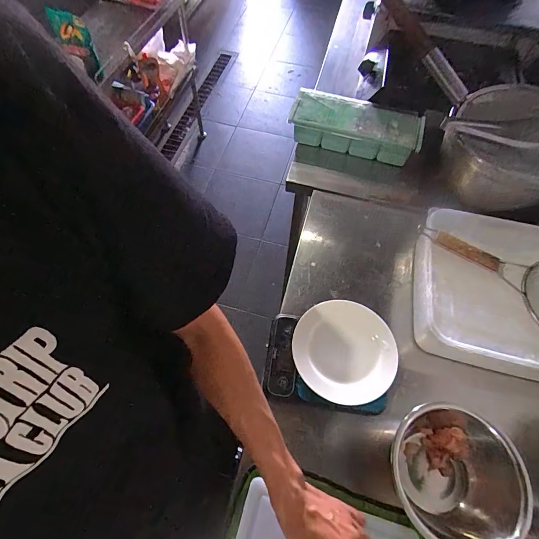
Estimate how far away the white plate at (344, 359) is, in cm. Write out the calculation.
Edge pixels: (344, 300), (345, 406)
Actual size ~ 17.6 cm
Size in the image = sqrt((345 - 344)**2 + (406 - 300)**2) = 106 px
Focal length ~ 330 px
Distance from the camera = focal length * actual size / size in the image = 330 * 17.6 / 106 = 54.8 cm
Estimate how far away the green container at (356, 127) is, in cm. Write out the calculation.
Edge pixels: (289, 112), (421, 143)
Actual size ~ 33.5 cm
Size in the image = sqrt((421 - 289)**2 + (143 - 112)**2) = 136 px
Distance from the camera = focal length * actual size / size in the image = 330 * 33.5 / 136 = 81.3 cm
